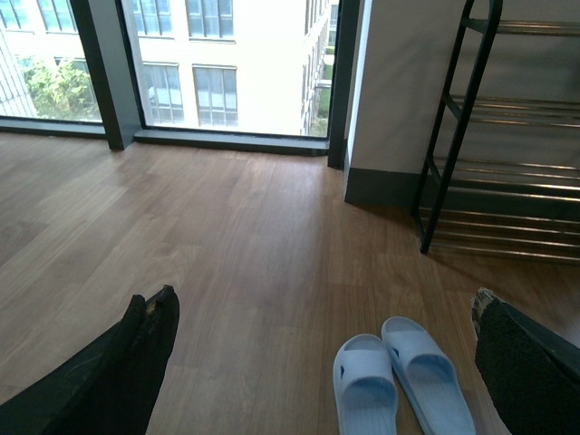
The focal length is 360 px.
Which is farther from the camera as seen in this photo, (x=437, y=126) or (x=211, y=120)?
(x=211, y=120)

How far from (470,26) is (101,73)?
120.6cm

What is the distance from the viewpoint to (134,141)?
4.869 feet

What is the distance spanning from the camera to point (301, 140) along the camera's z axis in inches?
57.89

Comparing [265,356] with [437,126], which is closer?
[265,356]

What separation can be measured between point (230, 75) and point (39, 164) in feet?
2.58

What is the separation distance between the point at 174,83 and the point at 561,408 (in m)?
1.71

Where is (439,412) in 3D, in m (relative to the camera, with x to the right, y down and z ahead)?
(0.225, 0.286, 0.538)

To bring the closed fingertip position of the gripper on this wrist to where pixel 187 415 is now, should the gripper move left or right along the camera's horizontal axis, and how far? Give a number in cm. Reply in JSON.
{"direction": "left", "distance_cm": 16.3}

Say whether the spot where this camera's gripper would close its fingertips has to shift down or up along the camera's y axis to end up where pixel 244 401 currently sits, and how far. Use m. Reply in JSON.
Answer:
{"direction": "down", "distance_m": 0.259}

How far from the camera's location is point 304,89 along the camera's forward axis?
148.7 centimetres

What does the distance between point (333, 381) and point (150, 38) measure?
1487mm

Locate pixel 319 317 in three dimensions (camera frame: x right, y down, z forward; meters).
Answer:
(0.057, 0.183, 0.695)

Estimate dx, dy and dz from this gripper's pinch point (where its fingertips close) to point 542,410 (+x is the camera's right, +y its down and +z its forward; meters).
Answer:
(0.043, 0.018, -0.027)

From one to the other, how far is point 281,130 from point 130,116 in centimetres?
62.5

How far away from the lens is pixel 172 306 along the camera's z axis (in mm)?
94

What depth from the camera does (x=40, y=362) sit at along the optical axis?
2.009 ft

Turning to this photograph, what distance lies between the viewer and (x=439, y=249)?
88.4 cm

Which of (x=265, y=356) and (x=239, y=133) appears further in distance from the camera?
(x=239, y=133)

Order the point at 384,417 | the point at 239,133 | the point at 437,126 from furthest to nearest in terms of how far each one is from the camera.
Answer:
1. the point at 239,133
2. the point at 437,126
3. the point at 384,417

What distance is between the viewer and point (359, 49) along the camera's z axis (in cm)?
100.6

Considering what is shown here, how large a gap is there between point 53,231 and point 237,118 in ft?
3.00

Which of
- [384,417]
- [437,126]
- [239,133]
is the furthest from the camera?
[239,133]

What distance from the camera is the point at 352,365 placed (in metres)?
0.57

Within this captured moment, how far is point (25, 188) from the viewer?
3.516 feet

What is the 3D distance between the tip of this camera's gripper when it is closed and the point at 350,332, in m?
0.61

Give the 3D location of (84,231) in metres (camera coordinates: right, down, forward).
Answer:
(-0.522, 0.023, 0.914)
